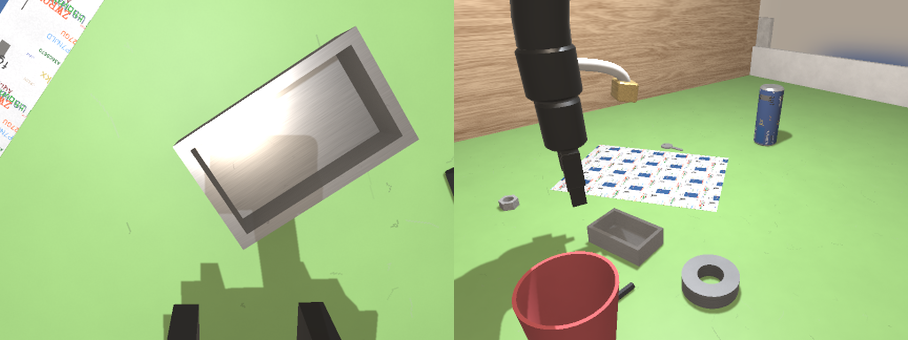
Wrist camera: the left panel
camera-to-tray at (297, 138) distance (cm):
19.1
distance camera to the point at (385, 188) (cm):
20.1
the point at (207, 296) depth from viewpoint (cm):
20.8
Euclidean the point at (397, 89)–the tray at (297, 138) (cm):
5.5
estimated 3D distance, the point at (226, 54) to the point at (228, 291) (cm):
12.1
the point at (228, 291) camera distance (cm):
20.8
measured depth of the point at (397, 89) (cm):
19.2
